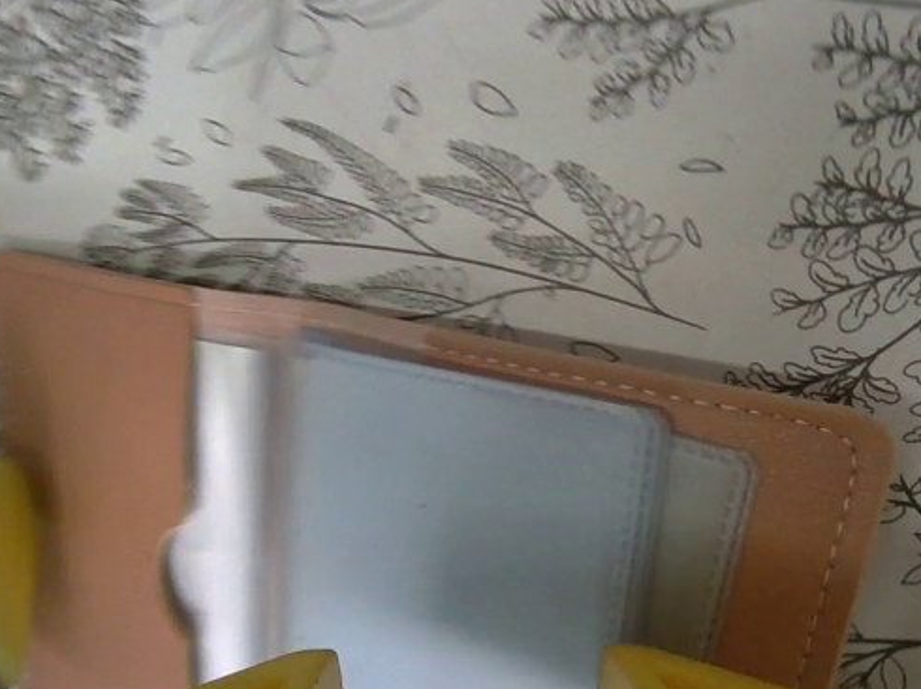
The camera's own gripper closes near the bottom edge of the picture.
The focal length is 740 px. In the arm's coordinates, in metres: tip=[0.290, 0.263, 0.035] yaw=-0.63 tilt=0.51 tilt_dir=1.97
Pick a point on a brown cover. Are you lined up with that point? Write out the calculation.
Brown cover: pixel (91, 340)
Spot straight below the gripper: (521, 622)
Offset right in the image ≈ -0.086 m
Offset up in the image ≈ 0.040 m
Image right, in the arm's axes = (cos(yaw), sin(yaw)) = (cos(-0.63), sin(-0.63)) = (0.808, -0.589)
Image up, in the arm's axes = (-sin(yaw), cos(yaw)) = (0.589, 0.808)
Move = offset right × image right + offset up × image up = -0.086 × (0.808, -0.589) + 0.040 × (0.589, 0.808) = (-0.046, 0.083) m
Target = tip + move = (0.290, 0.263) + (-0.046, 0.083) = (0.244, 0.346) m
Distance to move = √((-0.046)² + 0.083²) = 0.095 m
Lined up (within 0.02 m)? 0.095 ≥ 0.02, so no
